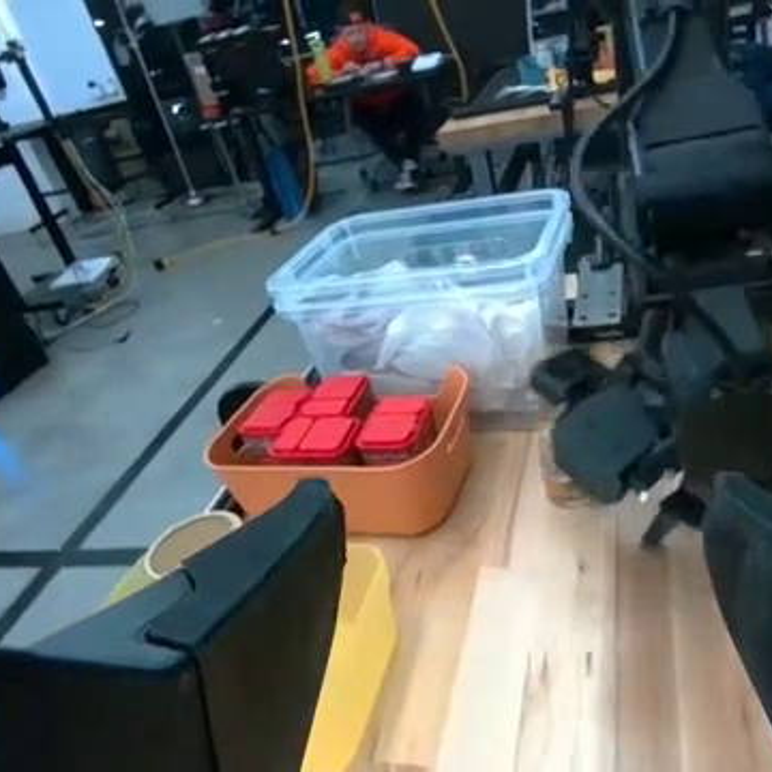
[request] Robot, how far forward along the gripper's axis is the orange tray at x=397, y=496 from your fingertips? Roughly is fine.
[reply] 0.37 m
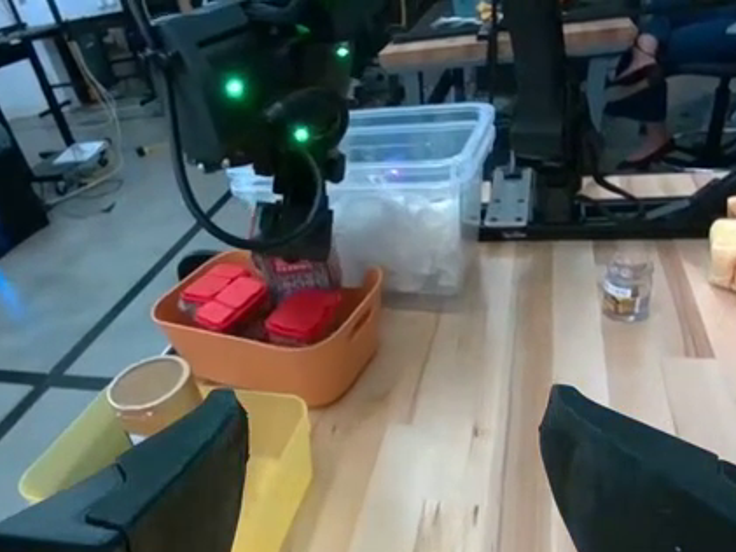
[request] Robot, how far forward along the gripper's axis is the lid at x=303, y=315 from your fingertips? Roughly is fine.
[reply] 0.38 m
